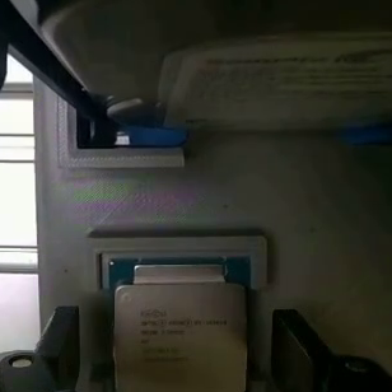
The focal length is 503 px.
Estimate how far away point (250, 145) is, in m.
0.167
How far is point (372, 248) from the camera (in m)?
0.168
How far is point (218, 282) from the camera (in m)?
0.159
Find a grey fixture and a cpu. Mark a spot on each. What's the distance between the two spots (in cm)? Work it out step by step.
Grey fixture: at (256, 260), depth ≈ 15.9 cm
Cpu: at (179, 336), depth ≈ 15.9 cm
Difference in the image plane ≈ 3.4 cm
Depth difference = 15.9 - 15.9 = 0.0 cm
Distance = √(difference in the image plane² + depth difference²) = √(3.4² + 0.0²) = 3.4 cm
